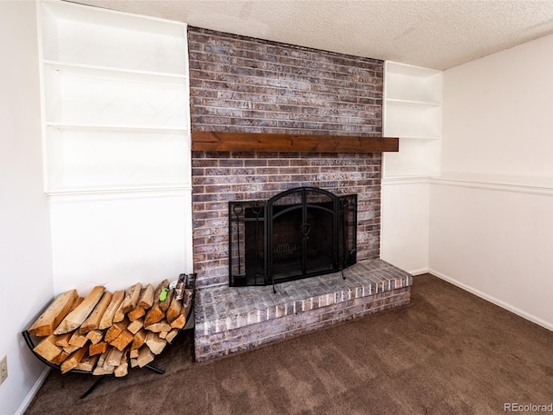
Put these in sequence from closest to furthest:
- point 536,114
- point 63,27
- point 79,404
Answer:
point 79,404 < point 63,27 < point 536,114

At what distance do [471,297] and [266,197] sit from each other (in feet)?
7.63

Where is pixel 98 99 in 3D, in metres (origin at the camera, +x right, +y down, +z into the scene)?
(-1.33, -0.81, 2.20)

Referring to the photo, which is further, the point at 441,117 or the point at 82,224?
the point at 441,117

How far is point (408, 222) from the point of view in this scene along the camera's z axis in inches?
137

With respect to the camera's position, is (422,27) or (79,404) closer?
(79,404)

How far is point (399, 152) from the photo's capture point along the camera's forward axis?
11.4 ft

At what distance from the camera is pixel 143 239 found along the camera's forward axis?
2.33 meters

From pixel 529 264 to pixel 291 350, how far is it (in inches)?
86.4

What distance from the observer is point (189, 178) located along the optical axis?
240cm

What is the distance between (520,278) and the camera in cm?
268

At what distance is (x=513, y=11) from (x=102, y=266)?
11.4 ft

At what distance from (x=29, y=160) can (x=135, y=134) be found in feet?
2.38

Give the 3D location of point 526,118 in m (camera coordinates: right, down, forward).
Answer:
(2.18, -0.78, 2.63)

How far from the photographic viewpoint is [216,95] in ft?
7.98

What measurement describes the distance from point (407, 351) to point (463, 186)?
6.27ft

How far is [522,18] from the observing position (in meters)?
2.17

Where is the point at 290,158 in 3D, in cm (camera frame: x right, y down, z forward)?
(12, -45, 274)

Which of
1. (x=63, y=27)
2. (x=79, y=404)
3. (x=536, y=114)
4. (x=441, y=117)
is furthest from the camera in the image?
(x=441, y=117)

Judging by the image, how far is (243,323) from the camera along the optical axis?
2161 millimetres

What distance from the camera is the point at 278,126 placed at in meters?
2.66

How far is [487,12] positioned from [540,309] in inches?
94.0
